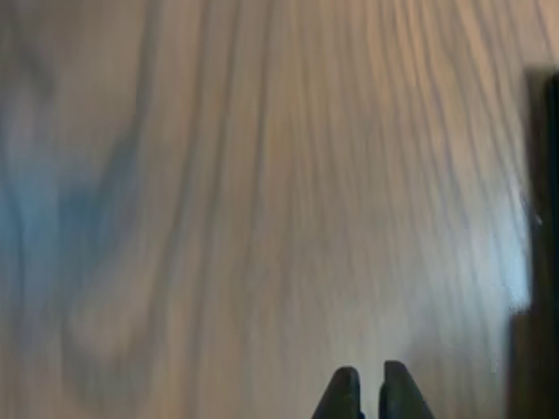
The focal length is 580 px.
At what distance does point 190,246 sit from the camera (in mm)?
253

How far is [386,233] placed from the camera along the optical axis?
0.244 metres

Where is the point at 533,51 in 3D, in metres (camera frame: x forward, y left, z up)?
(0.240, -0.110, 0.069)

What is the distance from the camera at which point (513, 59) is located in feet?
0.789

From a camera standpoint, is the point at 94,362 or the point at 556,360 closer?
the point at 556,360

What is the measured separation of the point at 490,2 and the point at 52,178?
20.2cm

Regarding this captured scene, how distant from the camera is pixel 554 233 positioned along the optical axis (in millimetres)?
236

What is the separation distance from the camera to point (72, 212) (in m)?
0.258

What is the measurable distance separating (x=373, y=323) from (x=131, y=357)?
0.102m

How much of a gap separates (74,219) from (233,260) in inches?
2.73

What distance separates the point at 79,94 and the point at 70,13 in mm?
35

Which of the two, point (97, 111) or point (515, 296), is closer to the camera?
point (515, 296)

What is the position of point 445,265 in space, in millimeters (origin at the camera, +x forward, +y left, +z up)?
(241, -71, -24)

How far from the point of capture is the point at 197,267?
0.828 ft

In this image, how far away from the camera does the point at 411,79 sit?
245 mm

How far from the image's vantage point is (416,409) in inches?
3.01

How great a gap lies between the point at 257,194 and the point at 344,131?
1.81 inches

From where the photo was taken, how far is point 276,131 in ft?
0.821

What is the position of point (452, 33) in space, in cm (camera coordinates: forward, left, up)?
(24.4, -7.5, 7.7)

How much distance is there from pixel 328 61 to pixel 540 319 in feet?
0.470
